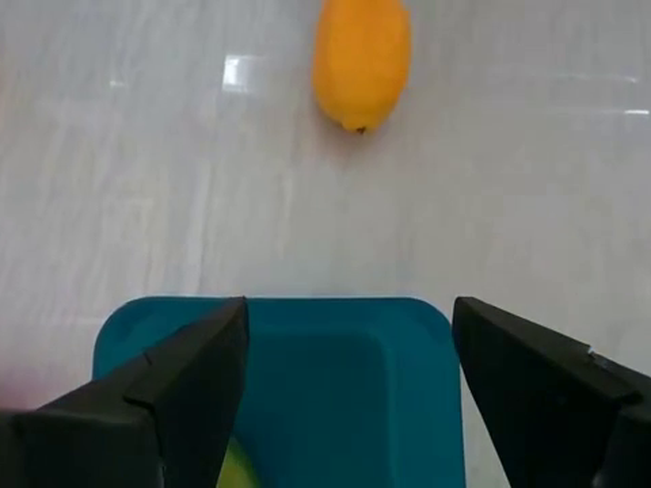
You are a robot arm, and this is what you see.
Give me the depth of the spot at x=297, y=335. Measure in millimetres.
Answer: It's roughly 216 mm from the lens.
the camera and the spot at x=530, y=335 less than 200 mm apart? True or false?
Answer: true
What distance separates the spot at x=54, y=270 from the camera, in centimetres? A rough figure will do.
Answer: The spot at x=54, y=270 sits about 21 cm away.
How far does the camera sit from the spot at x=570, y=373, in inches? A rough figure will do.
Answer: About 3 in.
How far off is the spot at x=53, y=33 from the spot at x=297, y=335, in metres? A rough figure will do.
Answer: 0.21 m or so.
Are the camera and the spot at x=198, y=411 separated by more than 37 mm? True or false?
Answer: true
